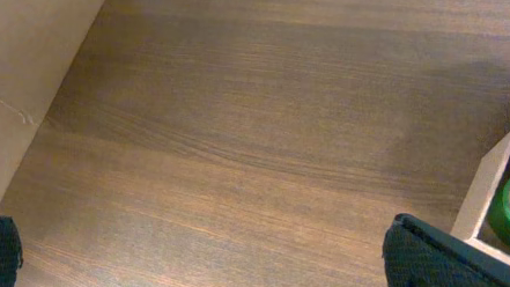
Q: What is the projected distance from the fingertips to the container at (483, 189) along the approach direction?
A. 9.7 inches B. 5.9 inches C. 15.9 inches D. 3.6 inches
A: A
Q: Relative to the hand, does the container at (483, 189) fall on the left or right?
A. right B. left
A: A
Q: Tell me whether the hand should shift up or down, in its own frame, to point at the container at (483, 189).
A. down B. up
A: A
